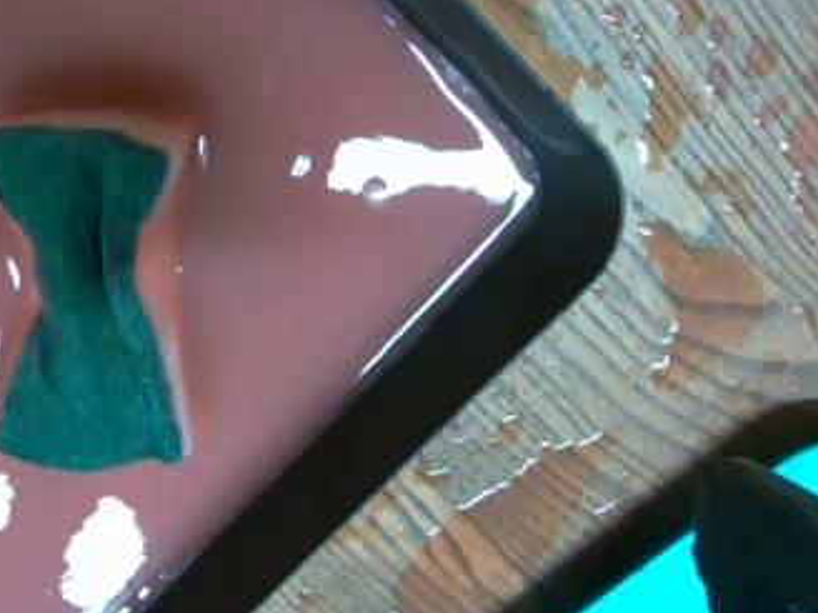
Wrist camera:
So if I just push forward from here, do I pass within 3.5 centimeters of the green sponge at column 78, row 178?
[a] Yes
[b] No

b

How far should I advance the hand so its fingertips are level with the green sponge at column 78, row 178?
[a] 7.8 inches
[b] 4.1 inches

b

